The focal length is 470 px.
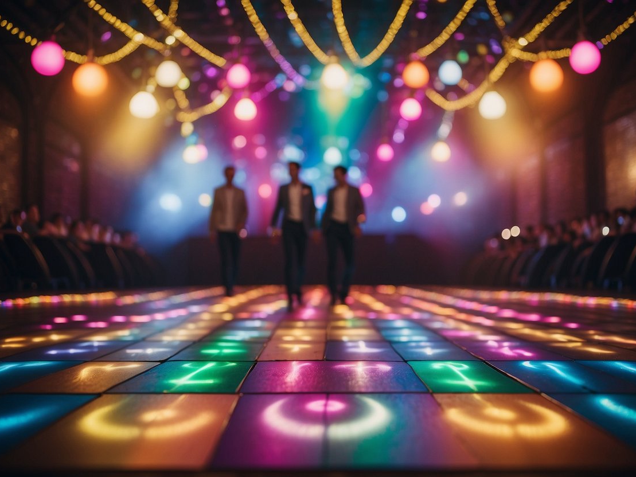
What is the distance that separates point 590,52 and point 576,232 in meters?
4.45

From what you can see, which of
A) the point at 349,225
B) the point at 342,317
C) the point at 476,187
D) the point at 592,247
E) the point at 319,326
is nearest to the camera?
the point at 319,326

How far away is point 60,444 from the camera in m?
1.10

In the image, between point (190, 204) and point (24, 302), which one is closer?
point (24, 302)

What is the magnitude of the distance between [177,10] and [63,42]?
2103 mm

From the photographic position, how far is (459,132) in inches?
605

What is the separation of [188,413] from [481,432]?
0.79 m

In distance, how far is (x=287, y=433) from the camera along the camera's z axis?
117 cm

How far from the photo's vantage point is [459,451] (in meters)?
1.06

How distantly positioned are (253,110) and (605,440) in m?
6.62

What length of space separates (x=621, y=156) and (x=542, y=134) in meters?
2.91

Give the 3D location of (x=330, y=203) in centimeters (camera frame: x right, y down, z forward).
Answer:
(14, -39, 536)

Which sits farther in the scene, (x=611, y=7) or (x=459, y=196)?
(x=459, y=196)

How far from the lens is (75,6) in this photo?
6.81m

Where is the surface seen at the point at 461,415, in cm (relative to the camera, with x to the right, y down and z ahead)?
(40, 49, 131)

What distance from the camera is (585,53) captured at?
5.14 m

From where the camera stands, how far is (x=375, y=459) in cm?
101

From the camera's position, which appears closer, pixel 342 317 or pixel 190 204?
pixel 342 317

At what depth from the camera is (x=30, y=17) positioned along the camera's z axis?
7.85 meters

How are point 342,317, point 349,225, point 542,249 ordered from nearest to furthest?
1. point 342,317
2. point 349,225
3. point 542,249

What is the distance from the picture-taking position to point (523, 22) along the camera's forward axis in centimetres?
930

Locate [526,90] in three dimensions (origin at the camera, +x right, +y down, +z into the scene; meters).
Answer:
(5.17, -3.68, 11.70)

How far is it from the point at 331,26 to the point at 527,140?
606 centimetres
